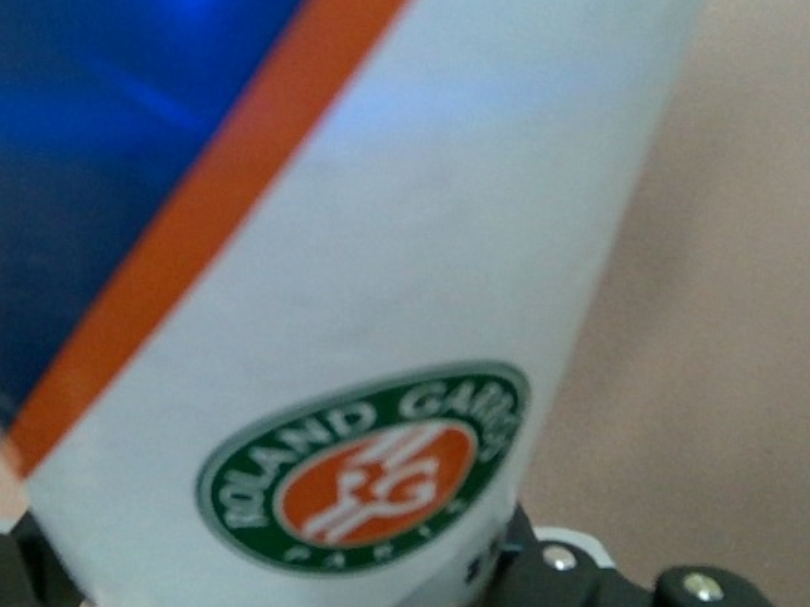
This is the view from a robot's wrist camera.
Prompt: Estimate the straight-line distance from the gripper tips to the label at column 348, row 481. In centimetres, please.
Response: approximately 10.5 centimetres

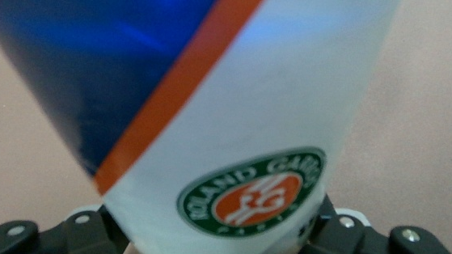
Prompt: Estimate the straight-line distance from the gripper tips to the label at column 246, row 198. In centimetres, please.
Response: approximately 11.1 centimetres

